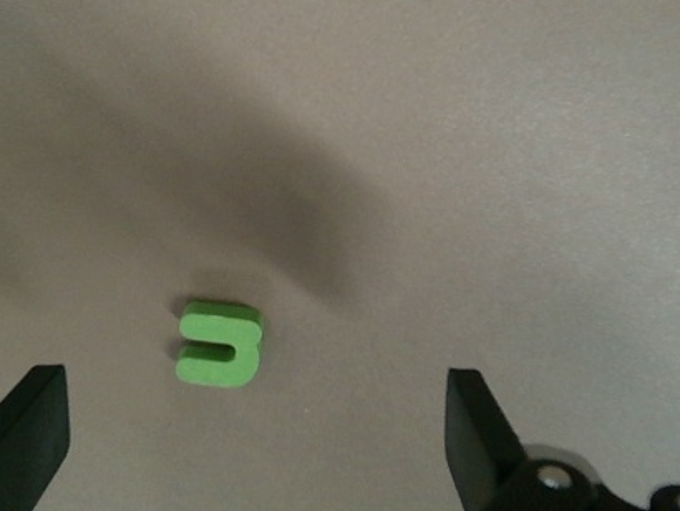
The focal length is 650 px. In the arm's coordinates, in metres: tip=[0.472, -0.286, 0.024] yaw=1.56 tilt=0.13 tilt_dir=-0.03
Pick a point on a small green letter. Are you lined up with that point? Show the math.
Small green letter: pixel (218, 344)
Spot straight below the gripper: (262, 356)
Offset right in the picture ≈ -0.014 m
Offset up in the picture ≈ 0.001 m
Picture right, in the arm's axes = (cos(yaw), sin(yaw)) = (cos(1.56), sin(1.56)) = (0.011, 1.000)
Picture up, in the arm's axes = (-sin(yaw), cos(yaw)) = (-1.000, 0.011)
Move = offset right · picture right + offset up · picture up = -0.014 · (0.011, 1.000) + 0.001 · (-1.000, 0.011) = (-0.001, -0.014) m
Goal = tip + move = (0.472, -0.286) + (-0.001, -0.014) = (0.471, -0.300) m
Length of the move = √((-0.001)² + (-0.014)²) = 0.014 m
Lined up (within 0.02 m)? 0.014 < 0.02, so yes
